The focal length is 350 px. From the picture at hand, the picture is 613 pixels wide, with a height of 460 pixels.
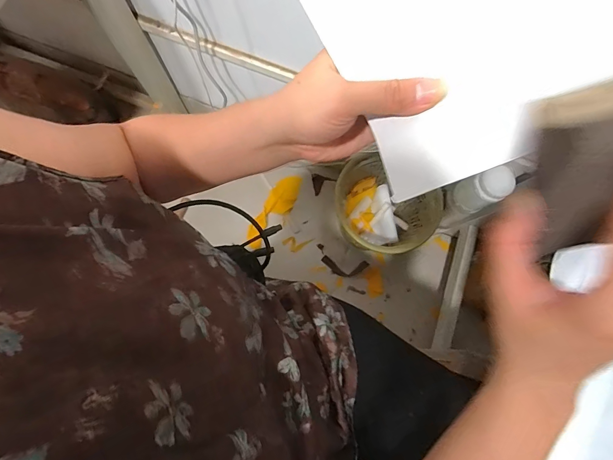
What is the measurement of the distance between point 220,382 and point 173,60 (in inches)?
33.53

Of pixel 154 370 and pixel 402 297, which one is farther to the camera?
pixel 402 297

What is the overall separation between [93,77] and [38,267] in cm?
122.0

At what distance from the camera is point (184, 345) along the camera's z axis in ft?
0.725

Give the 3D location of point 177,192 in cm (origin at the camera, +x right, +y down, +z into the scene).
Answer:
(-13.5, -3.9, 36.6)

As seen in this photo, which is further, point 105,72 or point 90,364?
point 105,72

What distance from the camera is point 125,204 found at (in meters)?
0.241

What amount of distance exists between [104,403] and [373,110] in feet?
0.691

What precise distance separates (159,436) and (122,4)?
843mm

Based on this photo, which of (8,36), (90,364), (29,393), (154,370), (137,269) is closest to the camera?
(29,393)

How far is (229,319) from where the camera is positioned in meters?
0.258

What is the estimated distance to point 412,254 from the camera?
1107 millimetres

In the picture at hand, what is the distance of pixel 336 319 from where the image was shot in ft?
1.572

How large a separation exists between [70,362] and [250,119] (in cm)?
19.3

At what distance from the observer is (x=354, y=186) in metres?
1.030

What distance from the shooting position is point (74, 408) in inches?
5.98

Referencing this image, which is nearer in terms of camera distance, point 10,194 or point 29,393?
point 29,393

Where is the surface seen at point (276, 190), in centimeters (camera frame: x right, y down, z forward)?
(-9.7, -12.7, 112.8)

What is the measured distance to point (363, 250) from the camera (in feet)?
3.757

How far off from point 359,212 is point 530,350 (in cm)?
78.9

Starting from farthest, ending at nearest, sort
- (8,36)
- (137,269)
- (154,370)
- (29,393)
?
(8,36)
(137,269)
(154,370)
(29,393)

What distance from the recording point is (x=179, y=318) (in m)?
0.225

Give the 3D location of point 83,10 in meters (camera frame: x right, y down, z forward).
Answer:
(-0.660, -0.650, 1.041)
